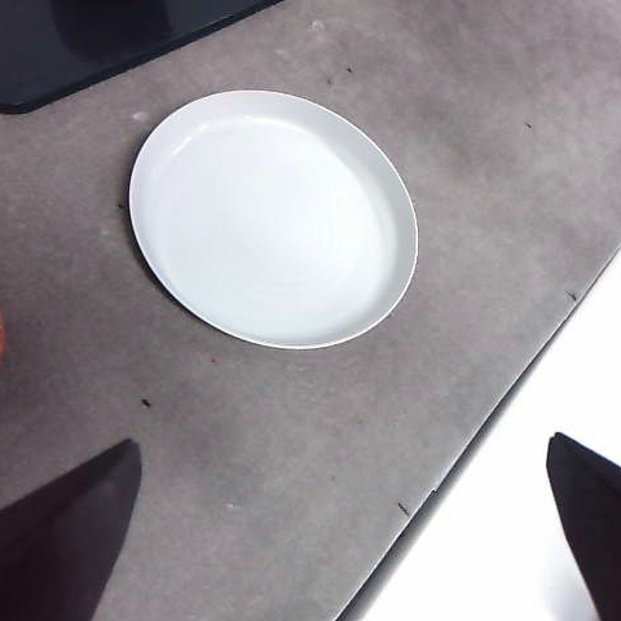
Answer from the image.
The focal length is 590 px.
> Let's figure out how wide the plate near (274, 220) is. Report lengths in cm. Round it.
It measures about 19 cm.
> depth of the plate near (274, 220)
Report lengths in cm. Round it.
The plate near (274, 220) sits about 39 cm away.
